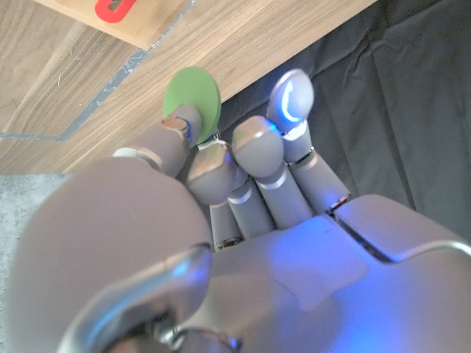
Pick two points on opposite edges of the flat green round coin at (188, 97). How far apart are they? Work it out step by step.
Physical size ≈ 3.4 cm
Edges: (171, 80), (217, 125)
Size in the image = √((217 − 171)² + (125 − 80)²) = 64 px
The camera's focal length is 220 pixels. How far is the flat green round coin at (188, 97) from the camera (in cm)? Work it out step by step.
Distance = focal length × physical size ÷ size in the image = 220 × 3.4 ÷ 64 = 11.7 cm
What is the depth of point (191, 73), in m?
0.116
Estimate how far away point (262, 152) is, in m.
0.081
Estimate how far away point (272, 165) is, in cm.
8.5
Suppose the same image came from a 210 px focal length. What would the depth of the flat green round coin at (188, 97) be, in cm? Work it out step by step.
Distance = focal length × physical size ÷ size in the image = 210 × 3.4 ÷ 64 = 11.2 cm
